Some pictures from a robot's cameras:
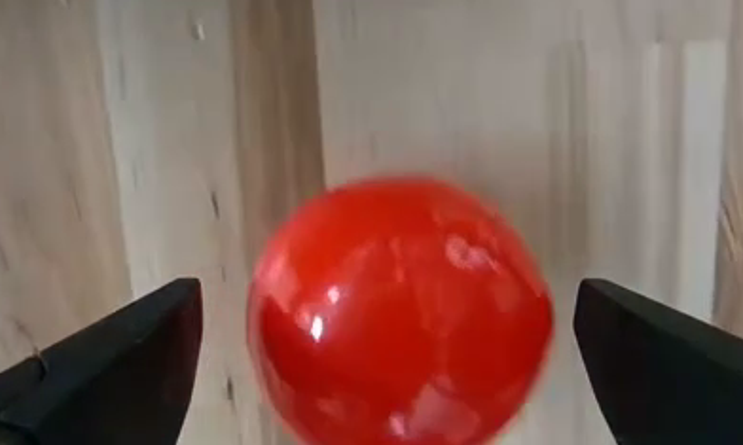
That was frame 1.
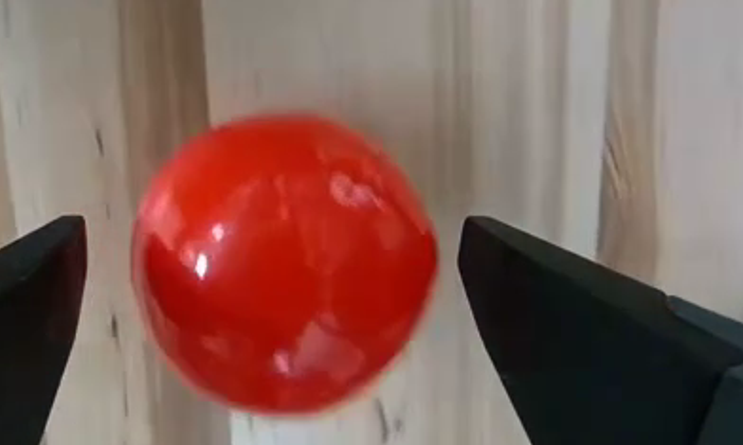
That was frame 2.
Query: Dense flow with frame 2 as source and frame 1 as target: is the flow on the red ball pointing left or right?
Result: Right.
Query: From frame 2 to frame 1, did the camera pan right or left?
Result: Left.
